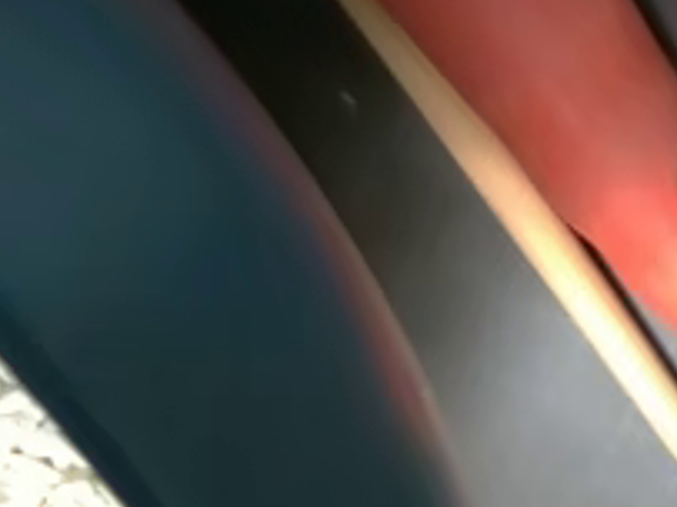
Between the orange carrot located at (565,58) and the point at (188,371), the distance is 8.3 centimetres.
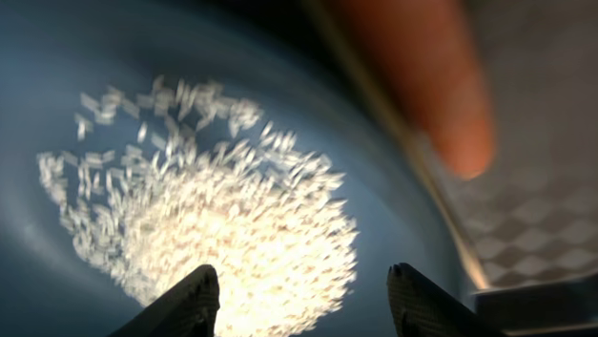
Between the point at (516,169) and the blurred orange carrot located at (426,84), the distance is 5.0 centimetres.
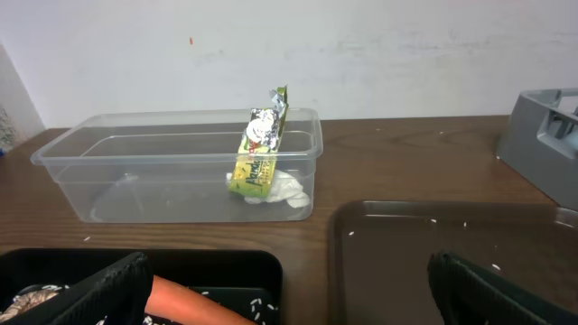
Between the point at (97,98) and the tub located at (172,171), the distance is 43.4 centimetres.
